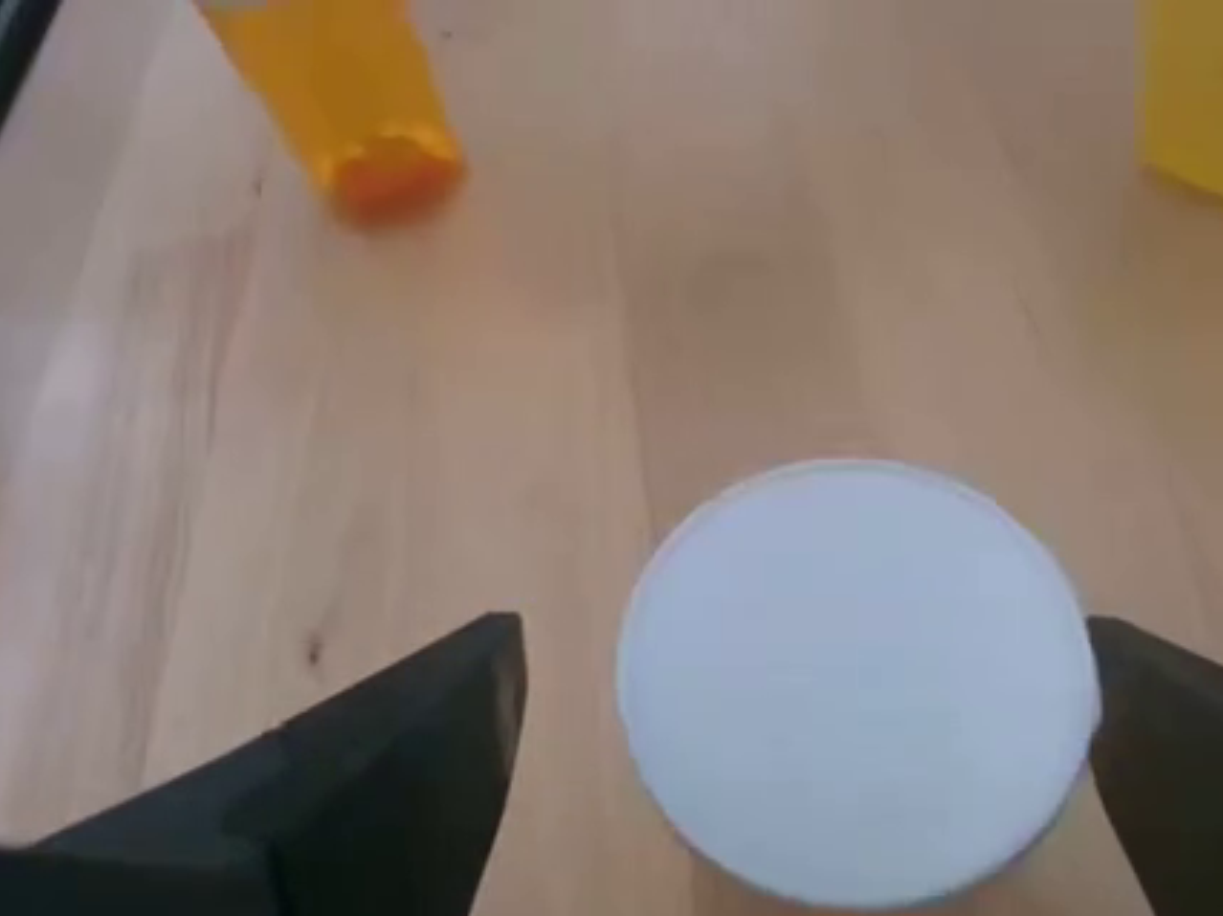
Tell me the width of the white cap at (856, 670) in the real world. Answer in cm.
4.6 centimeters.
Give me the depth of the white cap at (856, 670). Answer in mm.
92 millimeters.
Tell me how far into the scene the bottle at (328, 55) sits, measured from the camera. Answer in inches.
7.9 inches.
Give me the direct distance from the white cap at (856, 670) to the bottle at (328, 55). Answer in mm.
187 millimeters.
